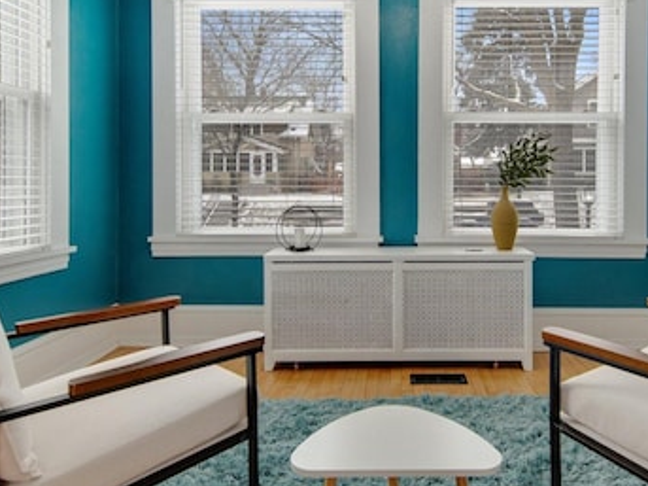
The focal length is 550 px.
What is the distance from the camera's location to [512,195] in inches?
133

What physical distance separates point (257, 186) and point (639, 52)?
255cm

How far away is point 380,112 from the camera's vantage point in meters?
3.37

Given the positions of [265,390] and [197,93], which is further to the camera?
[197,93]

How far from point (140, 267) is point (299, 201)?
1101mm

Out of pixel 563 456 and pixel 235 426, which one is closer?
pixel 235 426

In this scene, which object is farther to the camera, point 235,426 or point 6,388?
point 235,426

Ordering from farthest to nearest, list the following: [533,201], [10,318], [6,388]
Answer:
[533,201] → [10,318] → [6,388]

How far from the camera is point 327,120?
3412mm

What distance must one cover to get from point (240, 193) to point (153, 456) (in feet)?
7.37

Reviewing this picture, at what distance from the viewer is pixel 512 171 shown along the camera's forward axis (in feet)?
10.2

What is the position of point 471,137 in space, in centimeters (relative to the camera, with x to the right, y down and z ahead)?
(95, -68, 335)

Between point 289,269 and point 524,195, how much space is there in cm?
154

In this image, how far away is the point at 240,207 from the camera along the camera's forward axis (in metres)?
3.61

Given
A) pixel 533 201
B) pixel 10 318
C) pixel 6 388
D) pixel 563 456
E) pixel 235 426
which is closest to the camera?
pixel 6 388

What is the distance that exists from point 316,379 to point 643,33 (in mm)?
2843

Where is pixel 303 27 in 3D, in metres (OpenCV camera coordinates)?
(-0.12, -1.37, 3.37)

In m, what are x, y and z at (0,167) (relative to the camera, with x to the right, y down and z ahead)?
(-1.52, -0.38, 2.79)

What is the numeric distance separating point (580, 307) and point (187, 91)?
2.86m

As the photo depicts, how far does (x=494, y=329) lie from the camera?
3.09 metres

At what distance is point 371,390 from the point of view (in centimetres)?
288

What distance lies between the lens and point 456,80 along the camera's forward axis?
3307 mm

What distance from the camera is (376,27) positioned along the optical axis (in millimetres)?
3279
